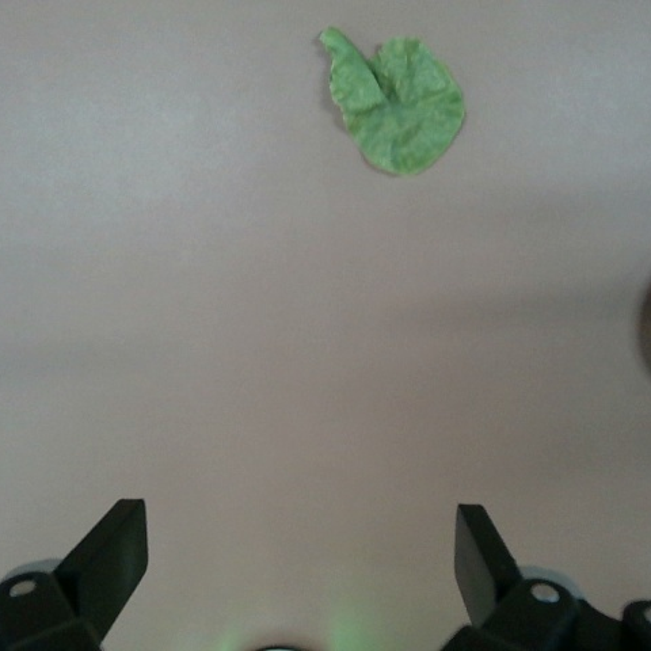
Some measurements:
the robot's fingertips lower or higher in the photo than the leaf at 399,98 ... lower
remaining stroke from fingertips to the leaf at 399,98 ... 13 in
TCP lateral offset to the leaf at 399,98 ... right 3 in
